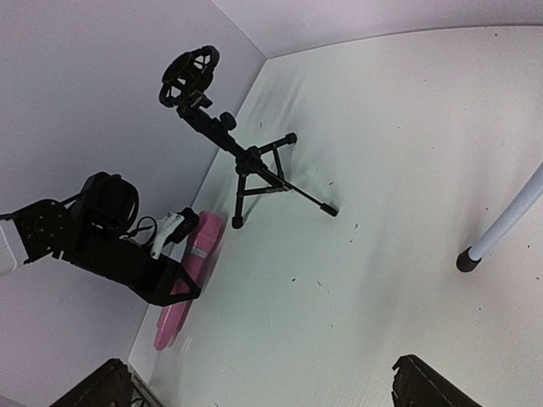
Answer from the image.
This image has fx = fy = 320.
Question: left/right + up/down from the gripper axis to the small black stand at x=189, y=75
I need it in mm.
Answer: Move 86 millimeters to the left and 89 millimeters up.

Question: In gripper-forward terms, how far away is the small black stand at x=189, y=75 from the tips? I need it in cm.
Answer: 33.3 centimeters ahead.

